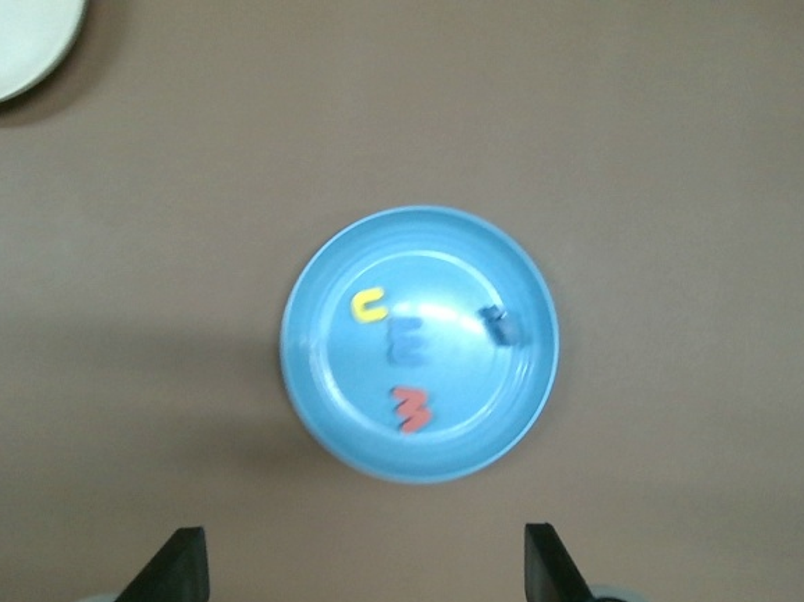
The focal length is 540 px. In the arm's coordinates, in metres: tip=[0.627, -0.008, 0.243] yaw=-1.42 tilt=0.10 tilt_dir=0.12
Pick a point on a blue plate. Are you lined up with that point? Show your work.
Blue plate: pixel (422, 337)
Where the gripper would land: (383, 412)
Gap right in the image ~ 0.030 m
Gap up in the image ~ 0.056 m
Image right, in the arm's axes = (cos(yaw), sin(yaw)) = (cos(-1.42), sin(-1.42)) = (0.150, -0.989)
Image up, in the arm's axes = (-sin(yaw), cos(yaw)) = (0.989, 0.150)
Move = gap right * image right + gap up * image up = 0.030 * (0.150, -0.989) + 0.056 * (0.989, 0.150) = (0.060, -0.021) m
New position = tip + move = (0.627, -0.008) + (0.060, -0.021) = (0.687, -0.029) m
Length of the move = sqrt(0.060**2 + (-0.021)**2) = 0.064 m
Lined up (within 0.02 m)? 0.064 >= 0.02, so no
